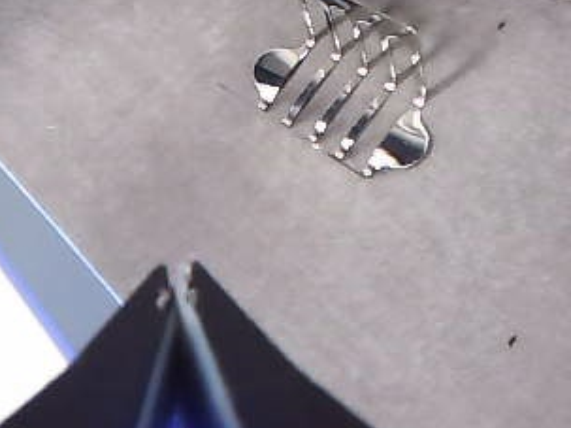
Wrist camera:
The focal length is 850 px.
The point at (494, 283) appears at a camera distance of 42.8 centimetres.
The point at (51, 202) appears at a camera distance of 51.6 centimetres.
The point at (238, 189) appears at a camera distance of 48.1 centimetres.
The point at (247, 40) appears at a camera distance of 50.6 centimetres.
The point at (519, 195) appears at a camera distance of 43.5 centimetres.
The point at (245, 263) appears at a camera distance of 46.8 centimetres.
